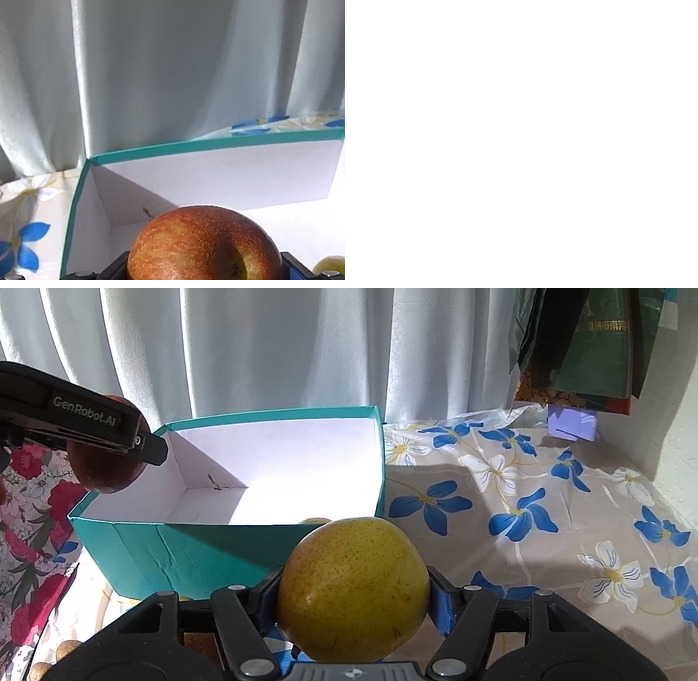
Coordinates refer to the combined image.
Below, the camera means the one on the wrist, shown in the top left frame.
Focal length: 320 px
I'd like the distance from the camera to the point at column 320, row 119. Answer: Approx. 52.9 cm
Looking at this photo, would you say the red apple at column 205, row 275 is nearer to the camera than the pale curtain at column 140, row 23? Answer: Yes
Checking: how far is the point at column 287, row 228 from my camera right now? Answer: Approx. 35.3 cm
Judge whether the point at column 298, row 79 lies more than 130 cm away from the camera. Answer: No
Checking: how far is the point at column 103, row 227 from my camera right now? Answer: Approx. 35.3 cm
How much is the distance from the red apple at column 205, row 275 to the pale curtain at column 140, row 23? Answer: Approx. 36.2 cm
